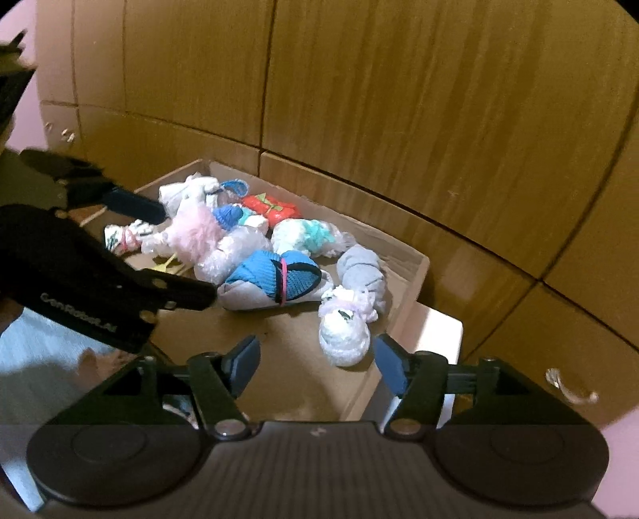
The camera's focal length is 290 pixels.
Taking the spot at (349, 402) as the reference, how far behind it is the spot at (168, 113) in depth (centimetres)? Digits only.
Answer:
14.7
